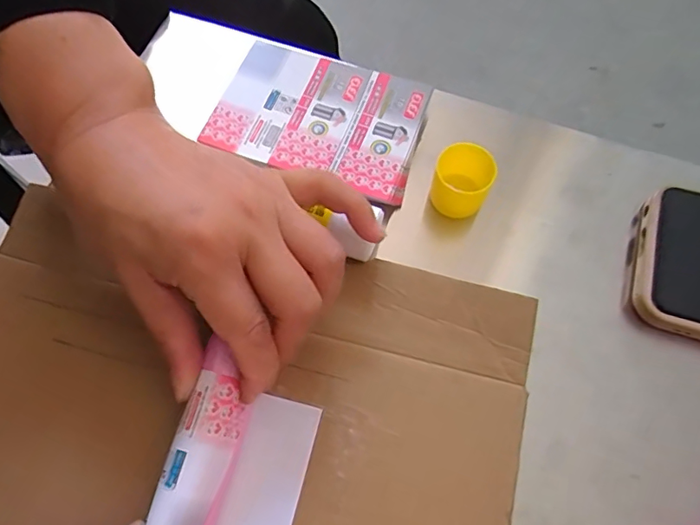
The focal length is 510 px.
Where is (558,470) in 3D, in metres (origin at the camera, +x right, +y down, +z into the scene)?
(0.093, 0.093, 0.229)

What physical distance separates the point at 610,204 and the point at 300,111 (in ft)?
0.58

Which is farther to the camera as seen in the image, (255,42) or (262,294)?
(255,42)

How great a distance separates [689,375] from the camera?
0.811 ft

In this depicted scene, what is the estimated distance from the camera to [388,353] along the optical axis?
247 mm

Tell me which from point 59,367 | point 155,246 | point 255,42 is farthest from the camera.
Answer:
point 255,42

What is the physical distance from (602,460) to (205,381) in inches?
7.07

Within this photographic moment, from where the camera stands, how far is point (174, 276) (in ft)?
0.62

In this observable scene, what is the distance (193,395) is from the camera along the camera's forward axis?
8.26 inches

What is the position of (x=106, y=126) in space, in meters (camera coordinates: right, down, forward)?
(-0.093, -0.052, 0.196)

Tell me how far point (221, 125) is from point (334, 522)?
0.21 metres

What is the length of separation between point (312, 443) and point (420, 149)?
17.5cm

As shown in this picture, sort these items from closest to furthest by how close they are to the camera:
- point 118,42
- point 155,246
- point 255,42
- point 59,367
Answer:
point 155,246 < point 118,42 < point 59,367 < point 255,42

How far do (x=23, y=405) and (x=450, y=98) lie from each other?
0.922 feet

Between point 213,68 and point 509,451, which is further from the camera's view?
point 213,68

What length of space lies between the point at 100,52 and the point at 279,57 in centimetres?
13.3

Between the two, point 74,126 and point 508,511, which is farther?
point 508,511

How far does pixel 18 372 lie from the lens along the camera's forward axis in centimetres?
24.8

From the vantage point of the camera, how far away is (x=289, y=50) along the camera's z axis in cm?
31.2

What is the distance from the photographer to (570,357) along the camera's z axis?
0.25m

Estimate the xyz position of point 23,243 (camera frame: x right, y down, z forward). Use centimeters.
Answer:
(-16.9, -1.0, 26.4)

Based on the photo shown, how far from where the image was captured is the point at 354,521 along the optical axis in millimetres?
219

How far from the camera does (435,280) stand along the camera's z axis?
0.25 metres
